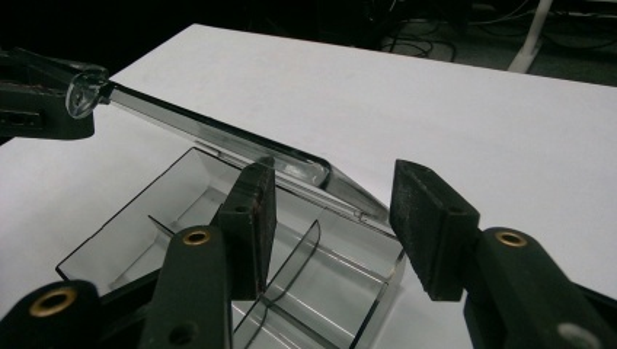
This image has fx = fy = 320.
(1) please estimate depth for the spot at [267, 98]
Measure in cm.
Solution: Approximately 36.4cm
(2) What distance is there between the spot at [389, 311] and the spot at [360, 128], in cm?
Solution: Approximately 16.8cm
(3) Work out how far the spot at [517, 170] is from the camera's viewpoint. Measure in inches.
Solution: Approximately 9.3in
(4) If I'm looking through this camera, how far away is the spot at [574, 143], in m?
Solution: Approximately 0.244m
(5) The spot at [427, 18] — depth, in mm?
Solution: Approximately 1734mm
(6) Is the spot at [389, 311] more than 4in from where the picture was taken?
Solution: Yes
